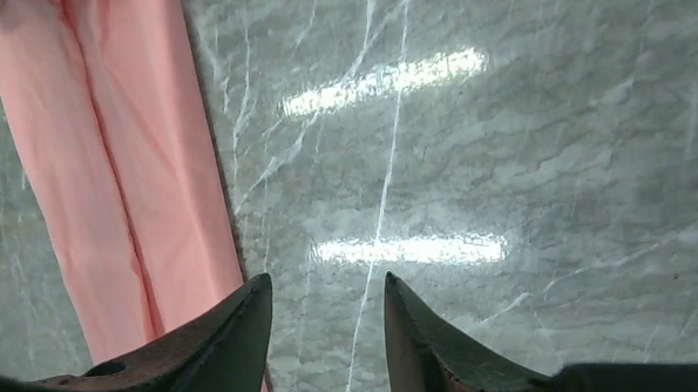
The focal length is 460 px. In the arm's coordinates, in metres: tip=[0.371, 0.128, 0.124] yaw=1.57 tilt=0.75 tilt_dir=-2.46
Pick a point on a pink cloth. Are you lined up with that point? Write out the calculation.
Pink cloth: pixel (83, 25)
Going straight down, the gripper lands at: (442, 207)
Error right in the image ≈ -0.269 m
Error up in the image ≈ 0.102 m
Image right, in the arm's axes = (cos(yaw), sin(yaw)) = (cos(1.57), sin(1.57)) = (0.001, 1.000)
Image up, in the arm's axes = (-sin(yaw), cos(yaw)) = (-1.000, 0.001)
Move = error right × image right + error up × image up = -0.269 × (0.001, 1.000) + 0.102 × (-1.000, 0.001) = (-0.102, -0.269) m
Goal = tip + move = (0.371, 0.128) + (-0.102, -0.269) = (0.269, -0.141) m
Length of the move = √((-0.102)² + (-0.269)²) = 0.288 m
Lined up (within 0.02 m)? 0.288 ≥ 0.02, so no
